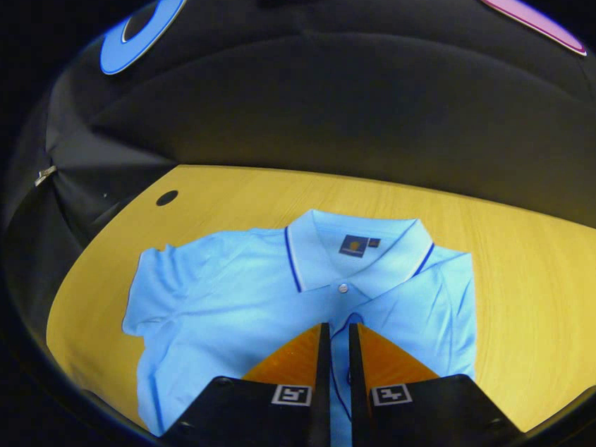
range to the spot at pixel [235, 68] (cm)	21
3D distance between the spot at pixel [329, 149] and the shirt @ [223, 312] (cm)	28
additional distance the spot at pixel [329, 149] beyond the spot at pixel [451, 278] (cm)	11
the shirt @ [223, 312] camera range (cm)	22
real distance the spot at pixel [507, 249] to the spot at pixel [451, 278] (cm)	12
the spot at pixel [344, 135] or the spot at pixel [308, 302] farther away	spot at pixel [344, 135]
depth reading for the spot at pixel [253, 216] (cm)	32
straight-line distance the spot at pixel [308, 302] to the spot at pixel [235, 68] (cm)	32
